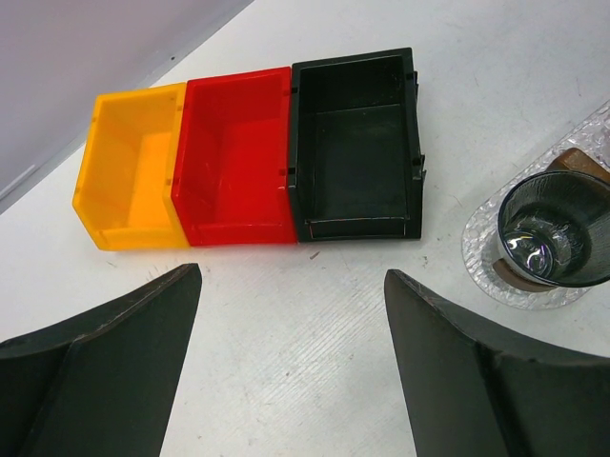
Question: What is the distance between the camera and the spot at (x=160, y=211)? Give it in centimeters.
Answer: ~46.3 cm

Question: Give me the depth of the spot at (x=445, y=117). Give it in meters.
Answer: ~0.414 m

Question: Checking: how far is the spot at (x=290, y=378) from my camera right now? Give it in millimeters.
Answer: ~373 mm

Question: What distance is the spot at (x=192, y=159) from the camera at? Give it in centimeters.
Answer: ~39.9 cm

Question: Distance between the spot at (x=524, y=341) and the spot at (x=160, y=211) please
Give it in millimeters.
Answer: ~447 mm

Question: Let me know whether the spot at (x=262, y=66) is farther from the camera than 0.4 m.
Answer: yes

